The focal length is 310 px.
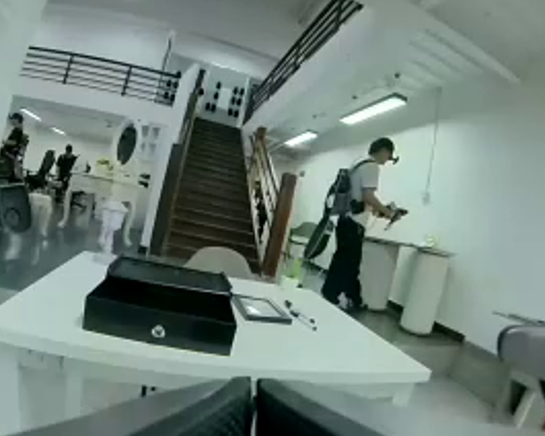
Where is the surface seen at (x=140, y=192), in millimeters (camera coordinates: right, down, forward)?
(-1716, -343, 3839)

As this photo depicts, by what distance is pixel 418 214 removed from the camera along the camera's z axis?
3351 mm

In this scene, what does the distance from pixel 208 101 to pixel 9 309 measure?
794.5cm

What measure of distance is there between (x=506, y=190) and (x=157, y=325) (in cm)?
302.5

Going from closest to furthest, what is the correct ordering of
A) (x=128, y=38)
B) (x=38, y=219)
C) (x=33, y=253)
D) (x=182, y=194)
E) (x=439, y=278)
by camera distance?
(x=33, y=253)
(x=439, y=278)
(x=38, y=219)
(x=182, y=194)
(x=128, y=38)

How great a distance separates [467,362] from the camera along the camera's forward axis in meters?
2.29

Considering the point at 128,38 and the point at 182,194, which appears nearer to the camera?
the point at 182,194

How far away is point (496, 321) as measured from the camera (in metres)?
2.24

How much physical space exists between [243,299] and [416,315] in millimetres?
2360

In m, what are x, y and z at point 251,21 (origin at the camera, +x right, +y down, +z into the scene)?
(-0.430, -4.606, 6.579)

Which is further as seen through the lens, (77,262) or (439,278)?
(439,278)

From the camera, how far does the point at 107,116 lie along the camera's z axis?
6.45 m

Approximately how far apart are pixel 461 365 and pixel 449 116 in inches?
100.72

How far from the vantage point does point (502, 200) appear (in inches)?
96.25

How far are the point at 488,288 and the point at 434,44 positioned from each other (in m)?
2.30

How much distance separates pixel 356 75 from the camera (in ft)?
11.03

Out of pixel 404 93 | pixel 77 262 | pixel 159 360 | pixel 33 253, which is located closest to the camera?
pixel 159 360

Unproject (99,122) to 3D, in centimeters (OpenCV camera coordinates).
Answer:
(-400.3, -226.7, 647.5)

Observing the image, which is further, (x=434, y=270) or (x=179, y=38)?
(x=179, y=38)

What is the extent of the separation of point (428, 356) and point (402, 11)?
2711mm

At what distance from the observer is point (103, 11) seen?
6.02m

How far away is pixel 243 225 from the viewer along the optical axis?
14.715 feet

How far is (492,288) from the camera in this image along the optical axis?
2.36 metres
